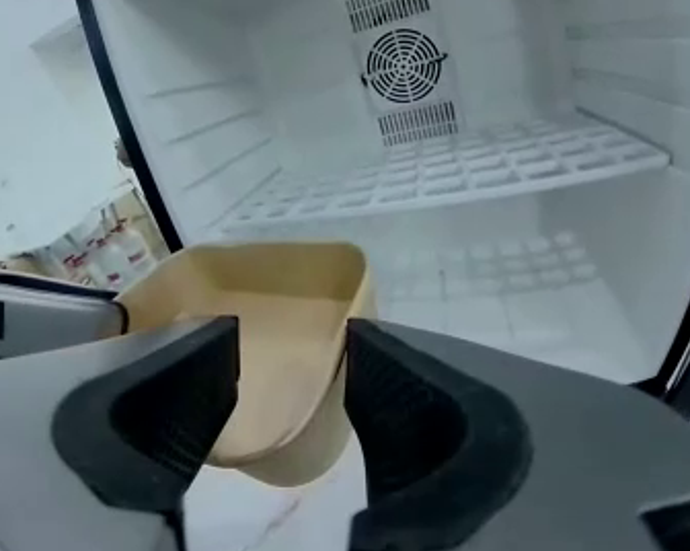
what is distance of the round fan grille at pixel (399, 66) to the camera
~277 mm
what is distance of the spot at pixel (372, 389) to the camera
~109 mm
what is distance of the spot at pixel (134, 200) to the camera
~2167 mm
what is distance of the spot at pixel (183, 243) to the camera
~237 mm
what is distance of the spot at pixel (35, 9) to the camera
~1239 mm
